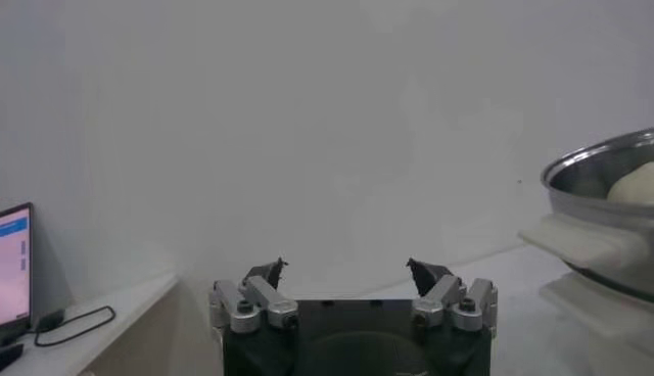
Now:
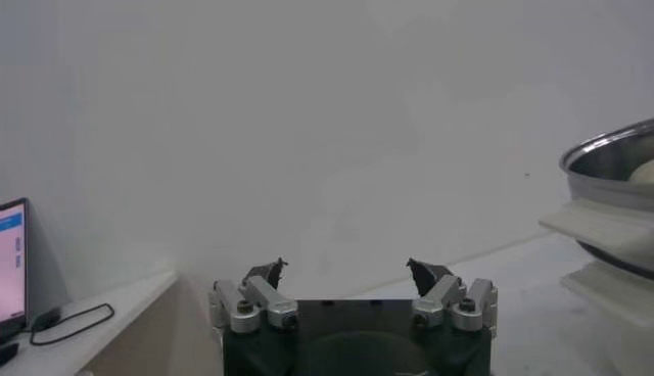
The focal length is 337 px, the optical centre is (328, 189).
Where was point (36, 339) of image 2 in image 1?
[40, 340]
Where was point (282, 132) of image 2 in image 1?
[279, 139]
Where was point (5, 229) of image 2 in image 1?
[10, 233]
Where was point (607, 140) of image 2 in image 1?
[587, 154]
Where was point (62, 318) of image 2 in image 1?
[65, 320]
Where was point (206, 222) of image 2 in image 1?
[206, 226]
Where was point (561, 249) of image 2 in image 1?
[551, 256]
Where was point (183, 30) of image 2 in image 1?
[183, 40]
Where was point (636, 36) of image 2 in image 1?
[625, 47]
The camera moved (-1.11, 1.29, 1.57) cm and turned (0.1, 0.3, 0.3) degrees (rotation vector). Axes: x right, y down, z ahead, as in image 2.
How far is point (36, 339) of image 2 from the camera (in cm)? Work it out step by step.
In image 1: (40, 340)
Lens distortion: small
Corrected for the turn = (40, 340) rotated by (-0.1, -0.3, -0.3) degrees = (38, 343)
Shift in y = 343 - 339 = 4 px, too small to triangulate
Estimated depth ~ 51.6 cm
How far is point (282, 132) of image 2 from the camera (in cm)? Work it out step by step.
In image 1: (279, 139)
Lens distortion: small
Corrected for the turn = (279, 139) rotated by (-0.1, -0.3, -0.3) degrees = (277, 140)
Shift in y = 140 - 132 = 8 px, too small to triangulate
Estimated depth ~ 62.3 cm
